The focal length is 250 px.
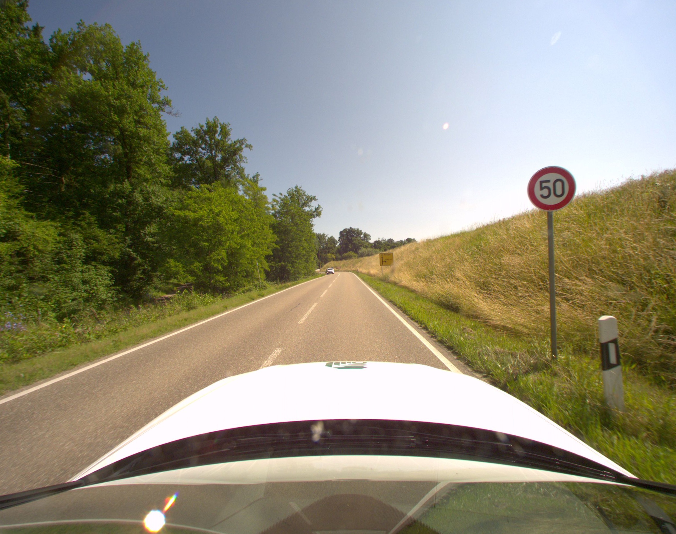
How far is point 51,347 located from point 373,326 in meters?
7.79

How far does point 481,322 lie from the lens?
20.8 ft

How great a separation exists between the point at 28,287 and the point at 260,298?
12.6 m

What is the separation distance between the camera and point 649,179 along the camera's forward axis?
894 centimetres

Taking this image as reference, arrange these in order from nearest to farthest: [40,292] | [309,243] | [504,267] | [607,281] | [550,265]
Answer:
[607,281] → [550,265] → [504,267] → [40,292] → [309,243]

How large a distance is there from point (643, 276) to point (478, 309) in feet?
11.0

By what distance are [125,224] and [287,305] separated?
77.2 feet

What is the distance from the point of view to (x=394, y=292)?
12.5 m

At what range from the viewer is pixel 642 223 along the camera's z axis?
6115 millimetres

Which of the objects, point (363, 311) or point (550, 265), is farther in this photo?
point (363, 311)

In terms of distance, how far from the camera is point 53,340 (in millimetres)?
6218

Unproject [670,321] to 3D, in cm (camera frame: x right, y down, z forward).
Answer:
(508, 85, 392)

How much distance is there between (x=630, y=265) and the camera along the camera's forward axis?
17.4ft

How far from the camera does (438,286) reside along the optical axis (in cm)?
1054

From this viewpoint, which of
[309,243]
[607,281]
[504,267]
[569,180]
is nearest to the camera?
[569,180]

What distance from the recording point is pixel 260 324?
6609 mm

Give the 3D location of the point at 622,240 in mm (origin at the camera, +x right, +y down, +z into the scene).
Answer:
(6468, -568, 5839)

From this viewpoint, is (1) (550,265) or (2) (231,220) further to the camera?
(2) (231,220)

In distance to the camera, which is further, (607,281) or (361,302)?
(361,302)

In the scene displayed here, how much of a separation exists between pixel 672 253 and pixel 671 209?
1.80m

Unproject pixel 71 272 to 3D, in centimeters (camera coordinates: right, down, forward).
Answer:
(-1743, 42, 1627)

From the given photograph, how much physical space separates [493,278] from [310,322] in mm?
6292

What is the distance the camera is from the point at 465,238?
17.8 metres
